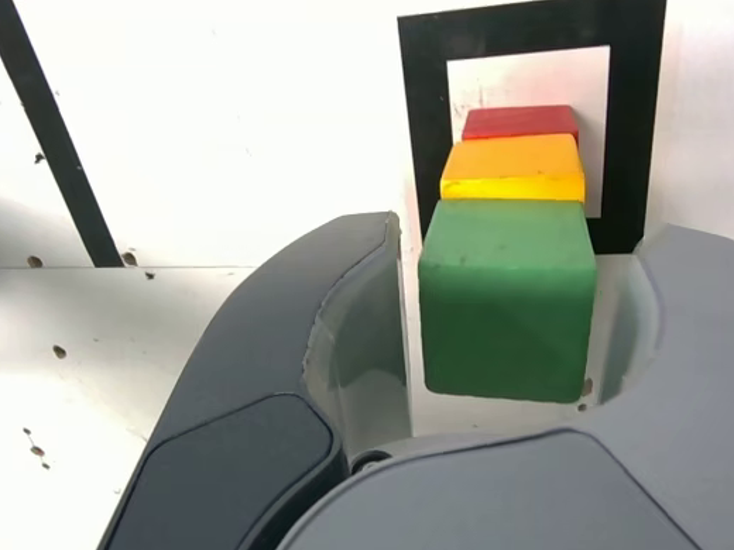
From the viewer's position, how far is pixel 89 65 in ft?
0.84

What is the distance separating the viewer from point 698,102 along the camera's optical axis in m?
0.20

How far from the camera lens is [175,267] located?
30.3cm

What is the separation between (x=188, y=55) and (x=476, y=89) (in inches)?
4.93

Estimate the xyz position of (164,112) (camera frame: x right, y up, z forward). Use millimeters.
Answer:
(-93, 75, 257)

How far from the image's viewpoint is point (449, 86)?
0.724ft

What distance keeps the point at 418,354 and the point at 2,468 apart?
37.5 cm

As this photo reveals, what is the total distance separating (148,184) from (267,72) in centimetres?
8.9

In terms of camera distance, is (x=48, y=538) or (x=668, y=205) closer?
(x=668, y=205)

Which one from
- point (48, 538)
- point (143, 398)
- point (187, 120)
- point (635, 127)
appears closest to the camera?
point (635, 127)

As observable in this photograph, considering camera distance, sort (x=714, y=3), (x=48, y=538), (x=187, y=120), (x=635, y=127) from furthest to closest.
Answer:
(x=48, y=538) → (x=187, y=120) → (x=635, y=127) → (x=714, y=3)

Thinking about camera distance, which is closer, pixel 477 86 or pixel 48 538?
pixel 477 86

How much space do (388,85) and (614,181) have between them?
10.2 cm

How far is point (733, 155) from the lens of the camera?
0.679 feet

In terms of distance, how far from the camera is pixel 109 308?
33.1cm

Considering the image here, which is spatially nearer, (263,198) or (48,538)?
(263,198)

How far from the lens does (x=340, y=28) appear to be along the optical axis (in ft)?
0.72

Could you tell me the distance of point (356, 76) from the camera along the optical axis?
0.23 meters

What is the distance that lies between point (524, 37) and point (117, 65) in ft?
0.59

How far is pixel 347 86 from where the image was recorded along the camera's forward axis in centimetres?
23.1

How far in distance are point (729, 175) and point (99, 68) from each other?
0.28 m

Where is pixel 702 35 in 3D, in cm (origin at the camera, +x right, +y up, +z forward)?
(12.1, 8.6, 19.0)

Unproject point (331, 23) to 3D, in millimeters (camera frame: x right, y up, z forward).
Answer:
(-14, 101, 220)
